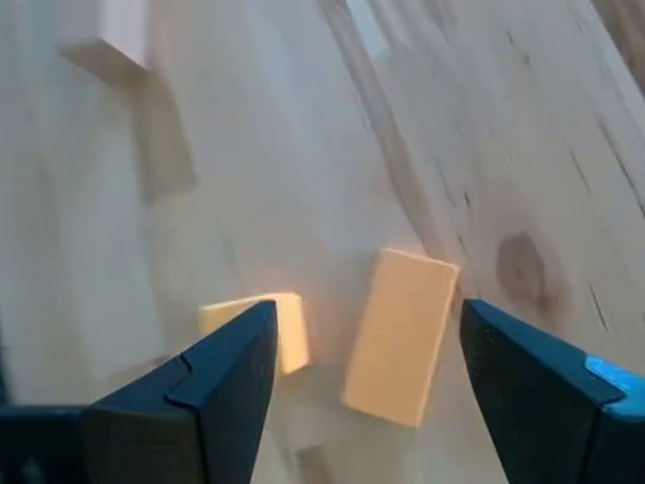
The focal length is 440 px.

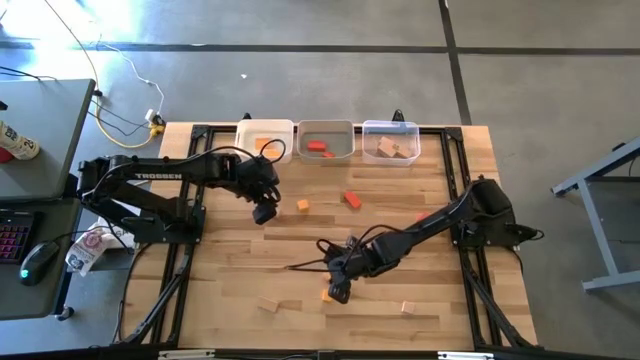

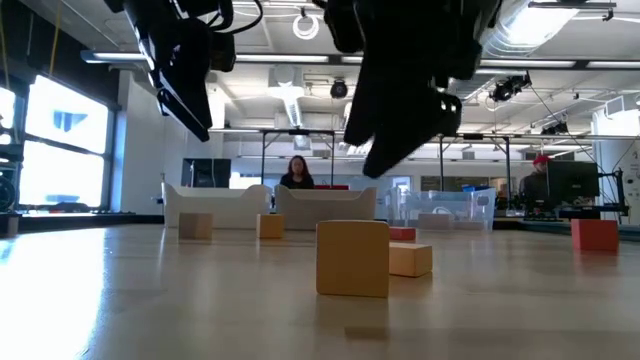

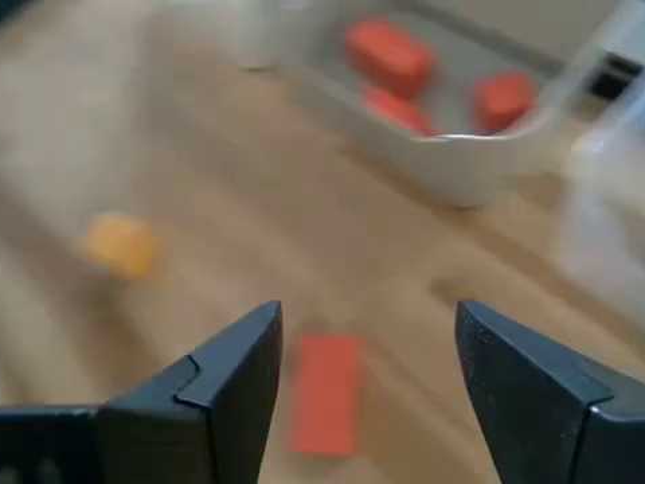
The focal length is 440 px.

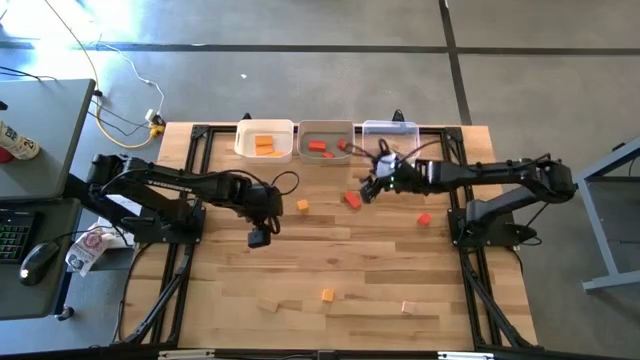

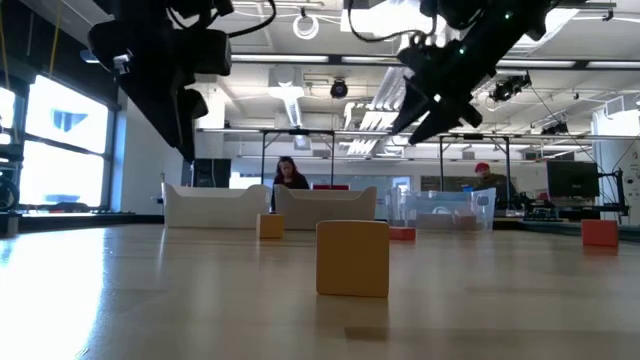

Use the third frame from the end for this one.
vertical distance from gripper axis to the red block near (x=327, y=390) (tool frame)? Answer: 9.8 centimetres down
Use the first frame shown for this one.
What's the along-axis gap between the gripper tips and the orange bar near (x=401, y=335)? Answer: 3.5 centimetres
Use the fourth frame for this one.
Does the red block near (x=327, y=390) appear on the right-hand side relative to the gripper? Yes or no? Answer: No
